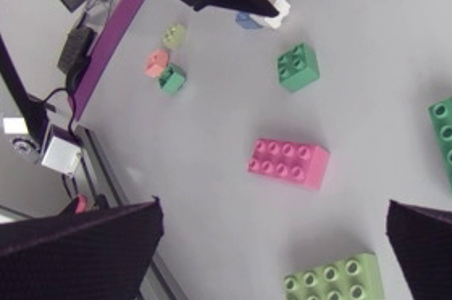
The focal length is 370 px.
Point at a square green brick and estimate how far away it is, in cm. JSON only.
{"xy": [299, 63], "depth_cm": 31.5}
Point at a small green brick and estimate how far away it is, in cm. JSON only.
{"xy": [343, 286], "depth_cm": 20.6}
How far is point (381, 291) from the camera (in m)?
0.204
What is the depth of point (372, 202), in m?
0.239
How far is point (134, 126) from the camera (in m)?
0.534
